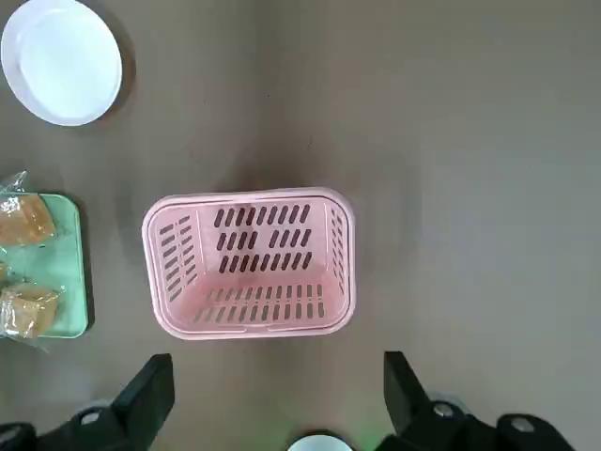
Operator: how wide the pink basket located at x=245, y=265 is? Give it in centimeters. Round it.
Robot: Maybe 19 cm.
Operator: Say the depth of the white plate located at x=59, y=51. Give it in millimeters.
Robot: 559 mm from the camera.
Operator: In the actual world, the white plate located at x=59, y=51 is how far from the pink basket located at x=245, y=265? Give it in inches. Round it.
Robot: Roughly 18 in in a straight line.
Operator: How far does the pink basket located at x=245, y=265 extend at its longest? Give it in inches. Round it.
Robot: Somewhere around 11 in.
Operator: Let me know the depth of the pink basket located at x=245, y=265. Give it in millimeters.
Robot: 633 mm, roughly.
